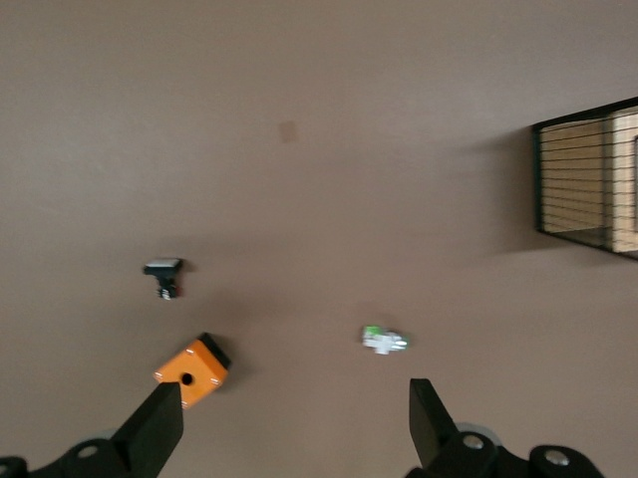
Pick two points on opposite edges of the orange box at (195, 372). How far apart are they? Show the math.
Actual size ≈ 7.5 cm
Opposite edges: (180, 353), (211, 392)
Size in the image = sqrt((211 - 180)^2 + (392 - 353)^2) = 50 px
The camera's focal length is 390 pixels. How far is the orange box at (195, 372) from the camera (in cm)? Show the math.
Depth = focal length * actual size / size in the image = 390 * 7.5 / 50 = 58.5 cm
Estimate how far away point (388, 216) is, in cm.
57.7
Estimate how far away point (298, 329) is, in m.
0.619
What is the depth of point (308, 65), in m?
0.543
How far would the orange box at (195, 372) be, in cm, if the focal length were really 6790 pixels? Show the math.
Depth = focal length * actual size / size in the image = 6790 * 7.5 / 50 = 1018.5 cm
